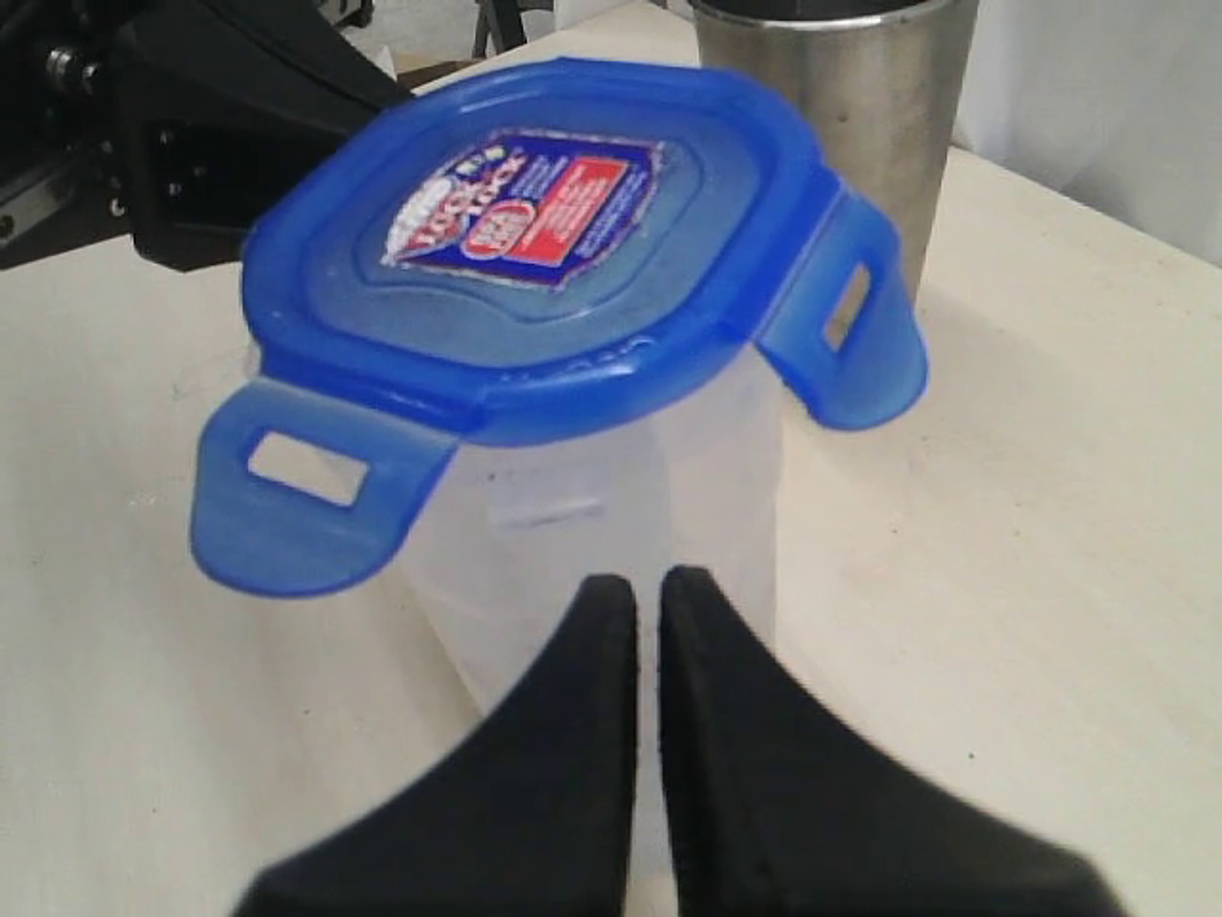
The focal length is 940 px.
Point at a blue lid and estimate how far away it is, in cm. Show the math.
Location: (545, 247)
Edges: (256, 378), (854, 196)
Apparent size = √((854 - 256)² + (378 - 196)²) = 625 px
Real size ≈ 8.5 cm
Depth = focal length × real size / apparent size = 940 × 8.5 / 625 = 12.8 cm
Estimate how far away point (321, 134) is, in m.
0.161
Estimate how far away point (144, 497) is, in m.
0.356
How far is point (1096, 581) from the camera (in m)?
0.269
